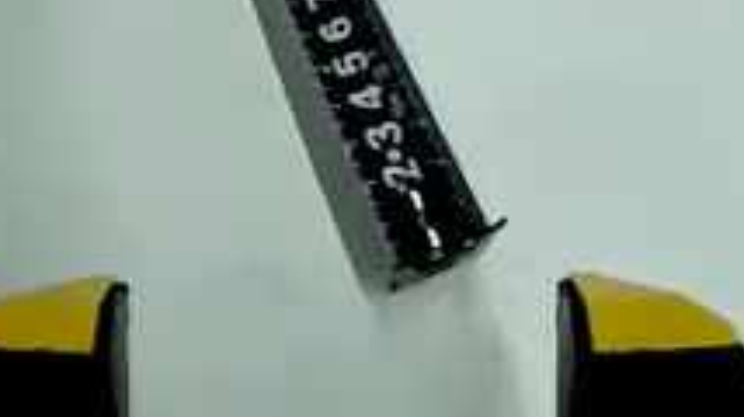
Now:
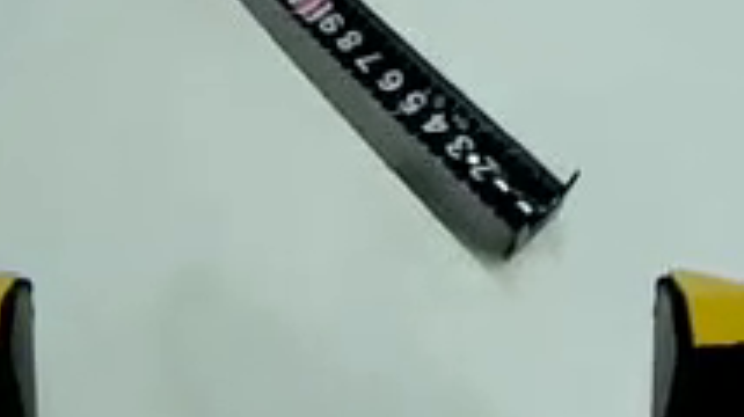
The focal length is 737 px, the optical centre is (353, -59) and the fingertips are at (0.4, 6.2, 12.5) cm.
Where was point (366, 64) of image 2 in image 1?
[316, 1]
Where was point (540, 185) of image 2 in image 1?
[461, 215]
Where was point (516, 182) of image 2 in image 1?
[434, 201]
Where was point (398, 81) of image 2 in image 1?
[343, 32]
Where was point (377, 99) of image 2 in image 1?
[309, 47]
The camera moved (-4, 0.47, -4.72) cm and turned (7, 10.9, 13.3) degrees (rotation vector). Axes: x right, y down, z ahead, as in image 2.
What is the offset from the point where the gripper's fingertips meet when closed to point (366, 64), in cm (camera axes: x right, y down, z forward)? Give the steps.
Match in image 1: (316, 1)
Lens distortion: small
Without the rotation = (316, 1) rotated by (-7, -10.9, -13.3) degrees = (198, 119)
Disparity in x = 198 - 366 = -168 px
Pixels from centre = 198 - 353 = -155 px
Depth = (focal length × move right - pixels from centre × move ahead) / disparity = (737 × (-4) - (-155) × (-4.72)) / (-168) = (-2948 - 731.6) / (-168) = -3679.6 / (-168) = 21.9 cm
Right of the camera = (x - centre x) × depth / focal length = (366 - 353) × 21.9 / 737 = 0.4 cm
Down from the camera = (y - centre y) × depth / focal length = (64 - (-59)) × 21.9 / 737 = 3.7 cm
From the fingertips = (right, down, depth) - fingertips = (0.4, 3.7, 21.9) - (0.4, 6.2, 12.5) = (0.0, -2.5, 9.4) cm
Between the fingers? no
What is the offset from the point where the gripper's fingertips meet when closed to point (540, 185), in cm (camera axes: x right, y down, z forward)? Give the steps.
Match in image 1: (461, 215)
Lens distortion: noticeable, but triangulation still works here
Without the rotation = (461, 215) rotated by (-7, -10.9, -13.3) degrees = (396, 298)
Disparity in x = 396 - 540 = -144 px
Pixels from centre = 396 - 353 = 43 px
Depth = (focal length × move right - pixels from centre × move ahead) / disparity = (737 × (-4) - 43 × (-4.72)) / (-144) = (-2948 - (-202.96)) / (-144) = -2745.04 / (-144) = 19.1 cm
Right of the camera ≈ 5.2 cm
Down from the camera ≈ 6.7 cm
From the fingertips = (right, down, depth) - fingertips = (5.2, 6.7, 19.1) - (0.4, 6.2, 12.5) = (4.8, 0.5, 6.6) cm
Between the fingers? no
